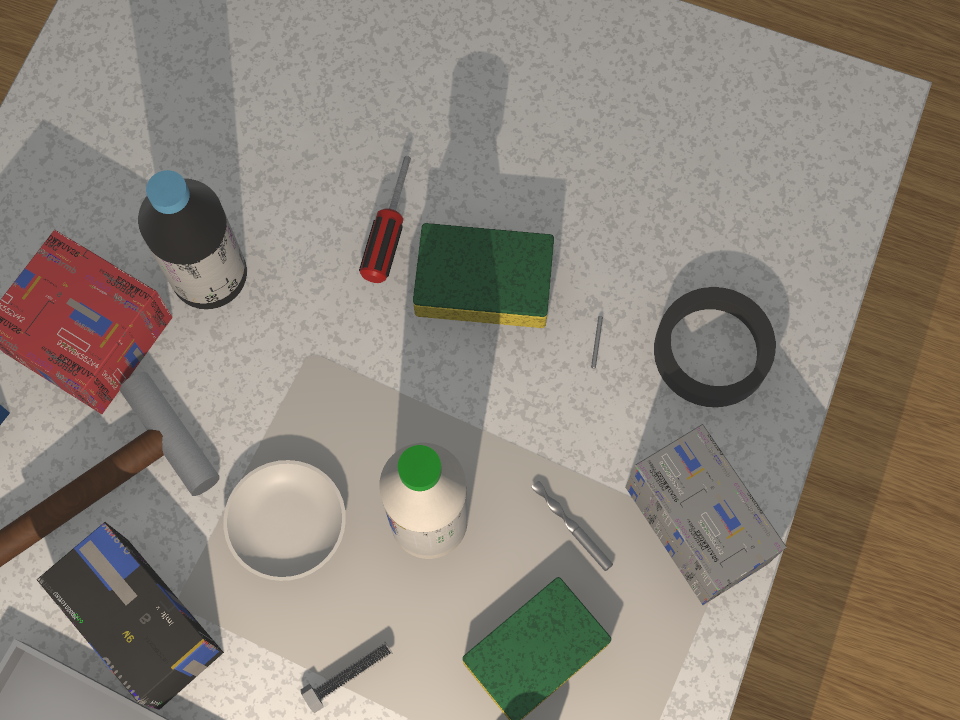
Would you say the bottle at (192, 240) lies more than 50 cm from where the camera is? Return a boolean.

True

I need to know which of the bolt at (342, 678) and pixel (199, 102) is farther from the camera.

Pixel (199, 102).

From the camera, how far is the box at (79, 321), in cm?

114.6 cm.

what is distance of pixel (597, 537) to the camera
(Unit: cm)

115.7 cm.

